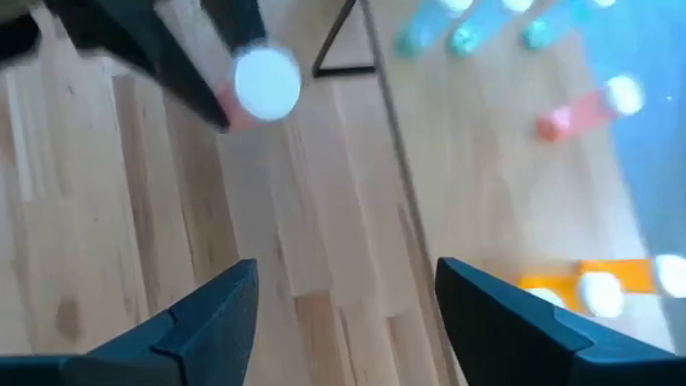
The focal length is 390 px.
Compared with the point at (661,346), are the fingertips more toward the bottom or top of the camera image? The fingertips are nearer the top of the camera image than the point at (661,346).
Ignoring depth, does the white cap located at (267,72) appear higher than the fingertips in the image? Yes.
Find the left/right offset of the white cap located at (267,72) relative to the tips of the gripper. The side offset from the fingertips to the white cap located at (267,72) works out to 2.9 centimeters to the left.
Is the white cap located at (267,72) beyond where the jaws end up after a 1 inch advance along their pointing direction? Yes
